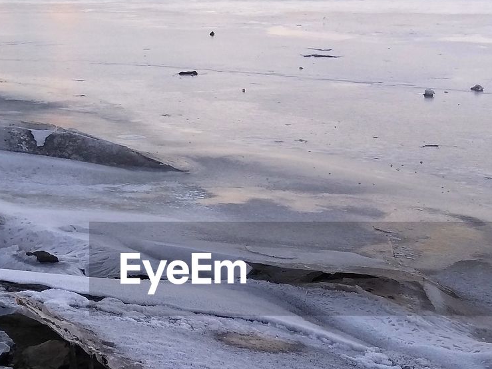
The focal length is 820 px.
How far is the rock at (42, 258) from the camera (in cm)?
464.1
